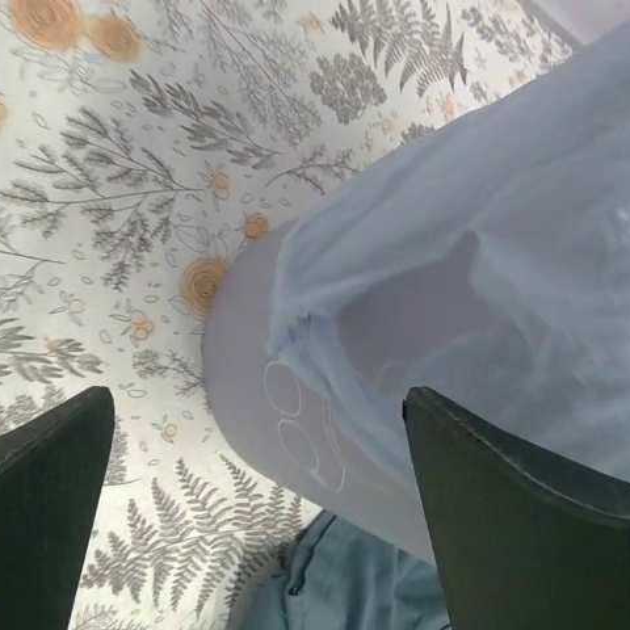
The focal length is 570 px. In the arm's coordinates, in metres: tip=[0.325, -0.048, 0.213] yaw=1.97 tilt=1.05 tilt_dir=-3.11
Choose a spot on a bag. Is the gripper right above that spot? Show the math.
Bag: pixel (604, 263)
Going straight down, the gripper lands at: (77, 375)
Error right in the image: about 0.049 m
Error up in the image: about 0.029 m
Image right, in the arm's axes = (cos(yaw), sin(yaw)) = (cos(1.97), sin(1.97)) = (-0.389, 0.921)
Image up, in the arm's axes = (-sin(yaw), cos(yaw)) = (-0.921, -0.389)
Move = error right * image right + error up * image up = 0.049 * (-0.389, 0.921) + 0.029 * (-0.921, -0.389) = (-0.046, 0.034) m
Goal = tip + move = (0.325, -0.048) + (-0.046, 0.034) = (0.279, -0.014) m
Length of the move = sqrt((-0.046)^2 + 0.034^2) = 0.057 m
Lined up (within 0.02 m)? 0.057 >= 0.02, so no
